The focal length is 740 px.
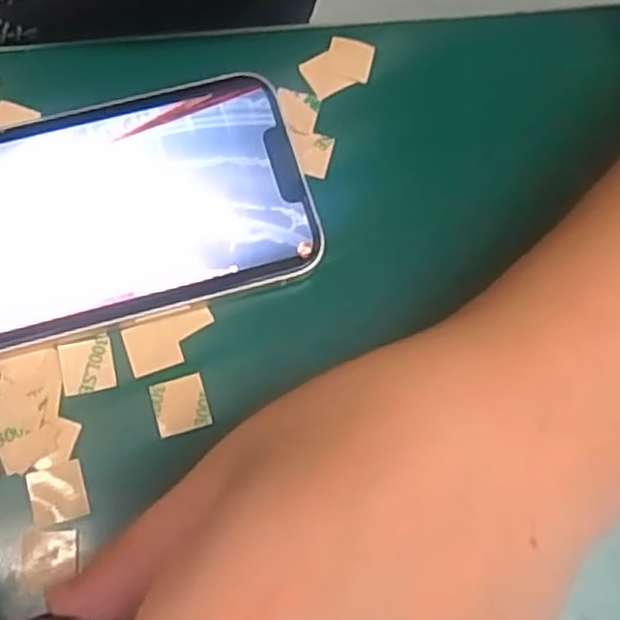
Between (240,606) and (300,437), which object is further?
(300,437)

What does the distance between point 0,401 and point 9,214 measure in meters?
0.056

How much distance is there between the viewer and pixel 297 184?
0.226 meters

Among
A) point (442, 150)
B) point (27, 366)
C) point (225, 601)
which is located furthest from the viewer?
point (442, 150)

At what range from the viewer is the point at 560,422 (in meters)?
0.166

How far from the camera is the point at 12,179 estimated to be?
0.218 m

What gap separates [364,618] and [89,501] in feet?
0.319

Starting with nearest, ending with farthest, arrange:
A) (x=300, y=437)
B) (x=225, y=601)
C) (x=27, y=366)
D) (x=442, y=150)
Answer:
(x=225, y=601)
(x=300, y=437)
(x=27, y=366)
(x=442, y=150)

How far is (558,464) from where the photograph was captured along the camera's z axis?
16.6 cm

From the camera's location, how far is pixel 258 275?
8.50 inches

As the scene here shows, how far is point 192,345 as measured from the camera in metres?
0.220

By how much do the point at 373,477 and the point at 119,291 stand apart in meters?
0.100

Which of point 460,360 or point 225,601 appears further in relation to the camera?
point 460,360

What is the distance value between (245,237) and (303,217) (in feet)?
0.061

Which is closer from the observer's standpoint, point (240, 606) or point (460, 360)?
point (240, 606)

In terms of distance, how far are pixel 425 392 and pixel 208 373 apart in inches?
3.04

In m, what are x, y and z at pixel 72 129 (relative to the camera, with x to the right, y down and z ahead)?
(-0.074, -0.057, 0.224)

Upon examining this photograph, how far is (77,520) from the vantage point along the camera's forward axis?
0.665ft

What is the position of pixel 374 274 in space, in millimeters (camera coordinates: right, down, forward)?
(20, -12, 241)

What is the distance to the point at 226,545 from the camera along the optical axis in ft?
0.444

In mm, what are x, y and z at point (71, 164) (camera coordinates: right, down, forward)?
(-74, -45, 222)

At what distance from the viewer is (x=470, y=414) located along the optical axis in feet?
0.532

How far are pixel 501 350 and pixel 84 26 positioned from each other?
18.3 centimetres
